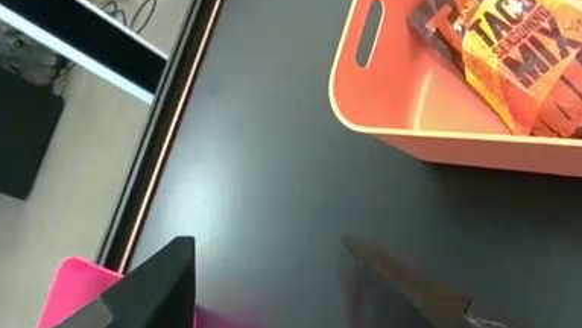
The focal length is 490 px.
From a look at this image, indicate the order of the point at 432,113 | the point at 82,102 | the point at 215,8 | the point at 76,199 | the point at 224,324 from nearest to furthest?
the point at 432,113
the point at 224,324
the point at 215,8
the point at 76,199
the point at 82,102

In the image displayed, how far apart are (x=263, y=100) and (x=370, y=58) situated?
142 mm

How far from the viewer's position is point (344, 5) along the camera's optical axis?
42.0 cm

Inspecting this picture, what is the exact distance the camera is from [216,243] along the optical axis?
406 mm

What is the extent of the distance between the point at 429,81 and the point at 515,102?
6.4 centimetres

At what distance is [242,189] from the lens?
1.348 feet

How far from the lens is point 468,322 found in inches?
2.76

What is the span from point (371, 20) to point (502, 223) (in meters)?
0.153

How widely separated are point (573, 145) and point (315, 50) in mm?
249

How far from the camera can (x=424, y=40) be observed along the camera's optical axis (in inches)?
13.42

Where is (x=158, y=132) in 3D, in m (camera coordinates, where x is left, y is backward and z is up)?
(0.137, -0.496, 0.032)

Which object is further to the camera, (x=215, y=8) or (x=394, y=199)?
(x=215, y=8)

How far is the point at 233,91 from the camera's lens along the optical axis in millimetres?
463

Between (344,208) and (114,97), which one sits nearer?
(344,208)

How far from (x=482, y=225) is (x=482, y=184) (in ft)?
0.080

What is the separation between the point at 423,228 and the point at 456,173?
1.52 inches

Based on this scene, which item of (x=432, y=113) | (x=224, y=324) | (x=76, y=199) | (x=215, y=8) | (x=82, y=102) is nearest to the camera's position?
(x=432, y=113)

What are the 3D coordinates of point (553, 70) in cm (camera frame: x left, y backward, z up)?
(-13.3, -27.2, 4.8)

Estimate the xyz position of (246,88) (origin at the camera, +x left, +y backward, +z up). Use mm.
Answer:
(42, -452, 69)

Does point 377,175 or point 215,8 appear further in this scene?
point 215,8

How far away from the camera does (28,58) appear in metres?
2.658

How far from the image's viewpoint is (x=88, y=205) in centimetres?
205.6

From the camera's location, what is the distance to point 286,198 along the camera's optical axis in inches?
15.05
